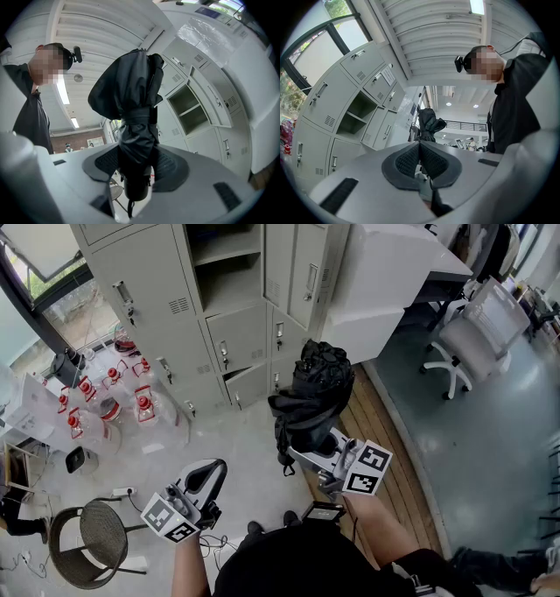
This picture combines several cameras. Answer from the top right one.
sensor-to-point at (433, 96) distance	5.09 metres.
camera-to-umbrella near (428, 124) distance	0.28 metres.
distant one of the point at (457, 79), the point at (371, 142)	The point at (457, 79).
front-most of the point at (475, 86), the point at (460, 109)	The point at (475, 86).
closest between the point at (419, 81) and the point at (360, 100)	The point at (360, 100).
Euclidean distance the point at (433, 96) to the umbrella near (428, 124)	5.07 metres.
